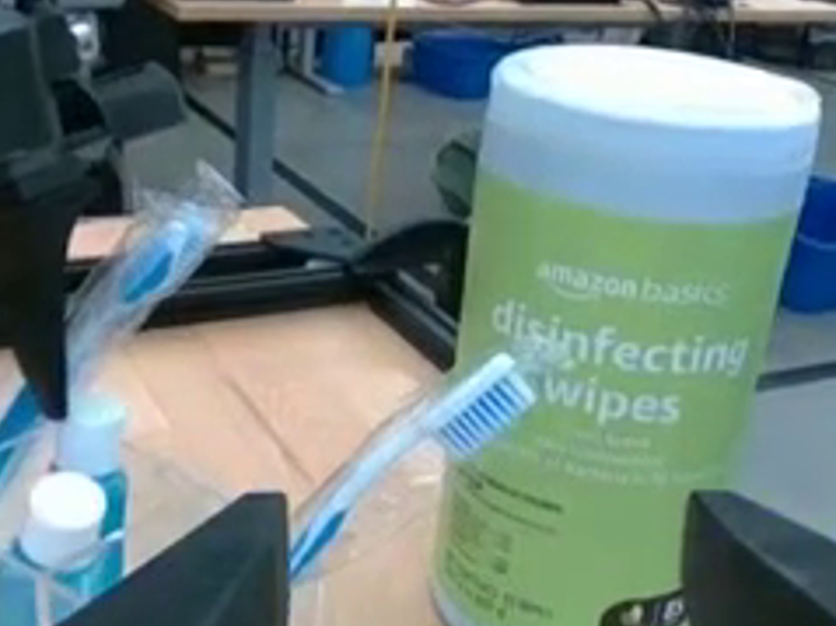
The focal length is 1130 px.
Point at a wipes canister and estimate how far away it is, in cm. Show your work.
Location: (627, 372)
Edges: (461, 337), (749, 394)
Size in the image = √((749 − 461)² + (394 − 337)²) = 294 px
True size ≈ 9.6 cm
Distance = focal length × true size / size in the image = 1130 × 9.6 / 294 = 36.9 cm
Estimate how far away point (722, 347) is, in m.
0.353
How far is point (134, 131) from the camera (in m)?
0.357
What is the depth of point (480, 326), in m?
0.383
